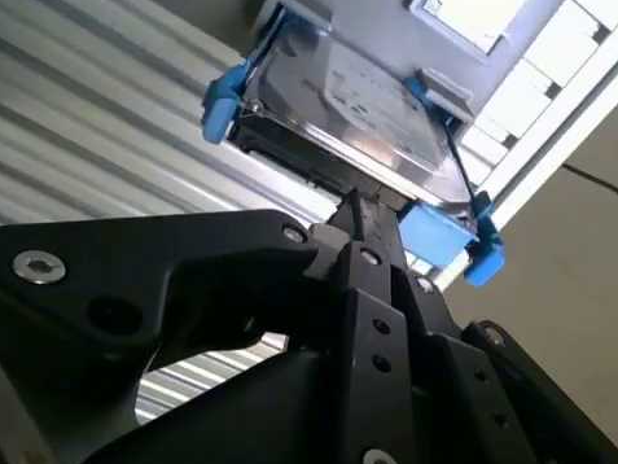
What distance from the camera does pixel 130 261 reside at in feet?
0.276

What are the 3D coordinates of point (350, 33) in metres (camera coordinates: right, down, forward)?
(0.024, -0.113, 0.292)

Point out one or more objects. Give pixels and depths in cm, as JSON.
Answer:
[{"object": "disk", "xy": [351, 96], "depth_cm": 22.2}]

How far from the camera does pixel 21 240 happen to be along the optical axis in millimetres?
78

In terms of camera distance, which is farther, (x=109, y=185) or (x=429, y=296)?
(x=109, y=185)

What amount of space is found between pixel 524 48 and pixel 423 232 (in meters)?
0.173

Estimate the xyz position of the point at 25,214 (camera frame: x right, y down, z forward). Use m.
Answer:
(-0.204, -0.012, 0.385)

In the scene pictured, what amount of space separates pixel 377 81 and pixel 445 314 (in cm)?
18.1

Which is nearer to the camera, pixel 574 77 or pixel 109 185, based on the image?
pixel 574 77

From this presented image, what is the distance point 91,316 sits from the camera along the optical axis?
0.241 ft

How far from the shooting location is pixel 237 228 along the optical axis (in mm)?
106

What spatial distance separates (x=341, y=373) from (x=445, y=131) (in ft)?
0.688

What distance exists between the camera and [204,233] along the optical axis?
9.9 cm

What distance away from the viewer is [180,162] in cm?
35.5

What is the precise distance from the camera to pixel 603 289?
1386 mm

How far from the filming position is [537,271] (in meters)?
1.352
